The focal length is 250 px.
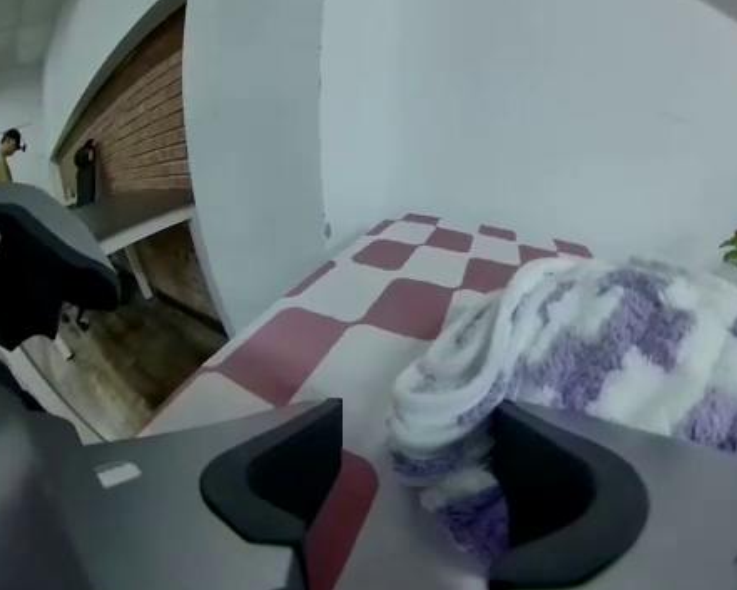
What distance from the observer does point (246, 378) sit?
0.17 m

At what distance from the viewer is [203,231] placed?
2.025 feet

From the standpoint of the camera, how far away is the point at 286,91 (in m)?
0.32

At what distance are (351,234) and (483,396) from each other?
433 mm

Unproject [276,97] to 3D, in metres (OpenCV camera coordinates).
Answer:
(-0.158, -0.307, 0.333)

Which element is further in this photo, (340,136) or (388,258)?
(340,136)

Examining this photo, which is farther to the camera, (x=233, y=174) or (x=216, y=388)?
(x=233, y=174)

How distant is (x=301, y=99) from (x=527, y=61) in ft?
1.28

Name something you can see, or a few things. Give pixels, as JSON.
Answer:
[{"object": "towel", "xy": [644, 361]}]

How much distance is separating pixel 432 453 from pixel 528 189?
490mm

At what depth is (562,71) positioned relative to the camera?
256 millimetres

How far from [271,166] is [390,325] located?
1.212 feet

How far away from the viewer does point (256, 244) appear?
0.53m

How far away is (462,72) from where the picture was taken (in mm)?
339

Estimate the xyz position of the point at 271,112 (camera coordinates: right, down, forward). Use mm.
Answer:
(-169, -291, 351)

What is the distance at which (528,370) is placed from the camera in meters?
0.09

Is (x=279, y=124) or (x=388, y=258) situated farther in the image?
(x=279, y=124)

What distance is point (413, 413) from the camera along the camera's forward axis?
0.301 feet
